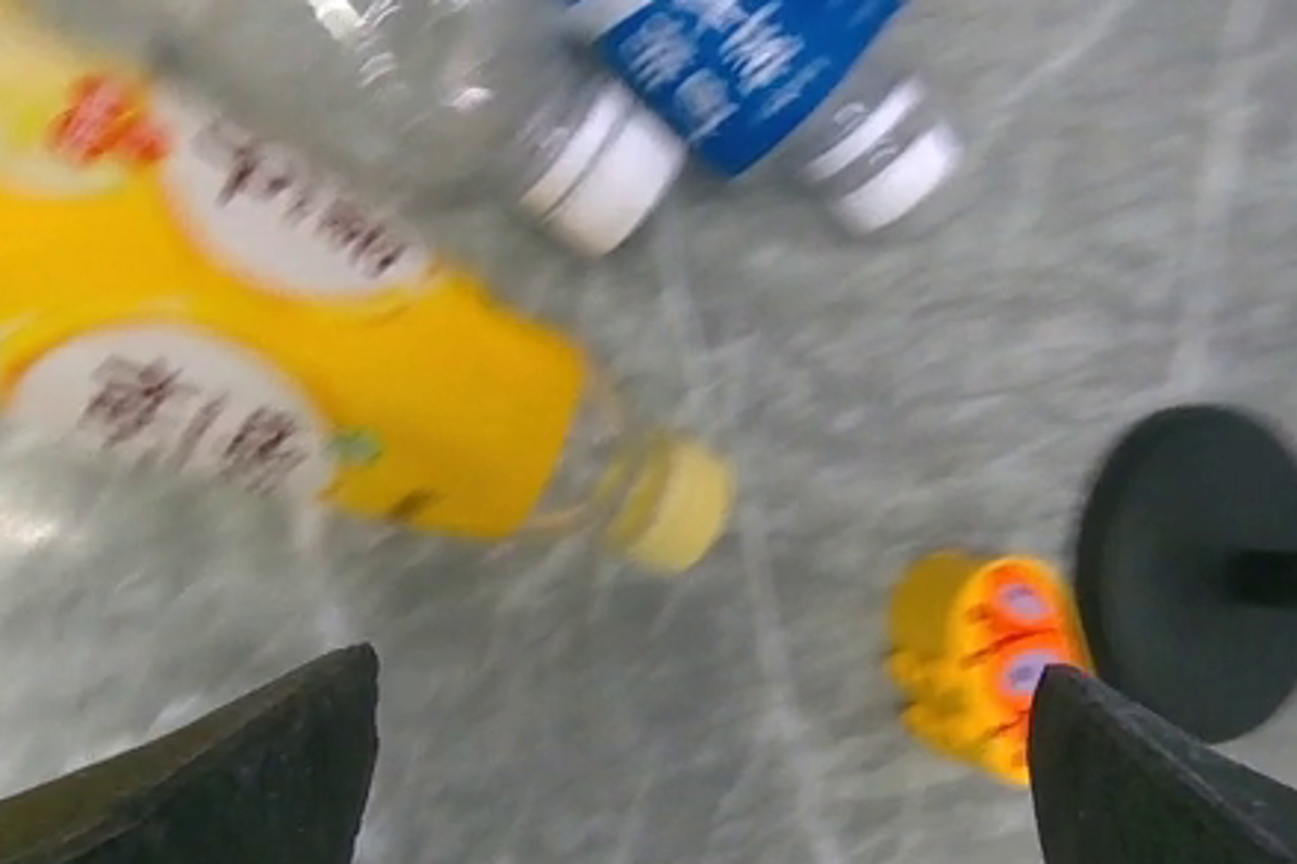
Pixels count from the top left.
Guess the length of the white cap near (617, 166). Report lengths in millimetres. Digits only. 34
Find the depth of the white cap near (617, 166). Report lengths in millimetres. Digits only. 238
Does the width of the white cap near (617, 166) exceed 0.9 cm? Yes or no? yes
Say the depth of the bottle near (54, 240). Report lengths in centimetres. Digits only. 17.6
